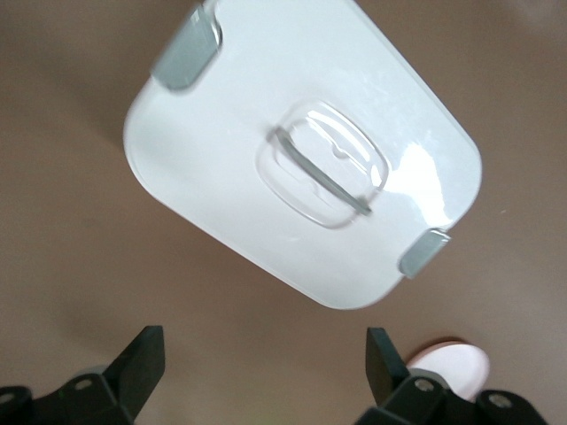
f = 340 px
If I'm looking through this camera, how far away is the spot at (x=6, y=251) (centimetres)? Leave out the unit.
Answer:
45.2
If I'm looking through this camera, how far away is the spot at (x=258, y=327) (centimetres)? Leave out the unit.
Answer:
56.9
If I'm looking through this camera, how far away is the spot at (x=285, y=19) (centimetres)? Leave out the unit.
Answer:
27.3
If I'm looking through this camera, how far away is the spot at (x=92, y=20) (centimetres)? Leave out the unit.
Answer:
37.6
If I'm looking through this camera, how far away is the spot at (x=424, y=197) (centimetres)? Leave out the unit.
Answer:
35.6
If I'm looking through this camera, how far away is the spot at (x=189, y=387) (centimetres)? Leave out the unit.
Answer:
59.3
What is the depth value of the spot at (x=229, y=154) (centimetres)? Leave out the unit.
Answer:
30.6
What is the true 3D distance from the spot at (x=189, y=387) to the spot at (x=6, y=251) (centimetres)? Leave out the unit.
Answer:
35.1
